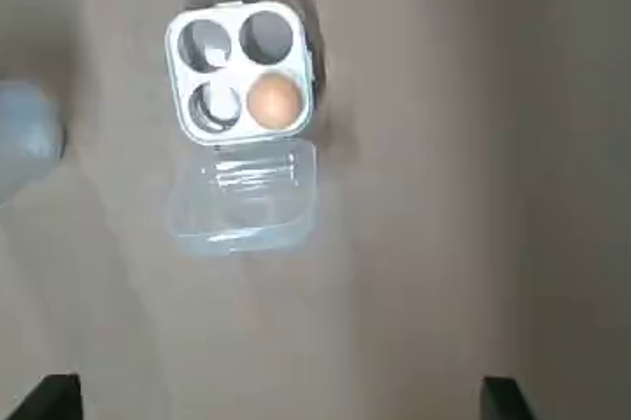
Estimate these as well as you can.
width across the spare egg = 0.038 m
camera-to-spare egg distance = 0.489 m
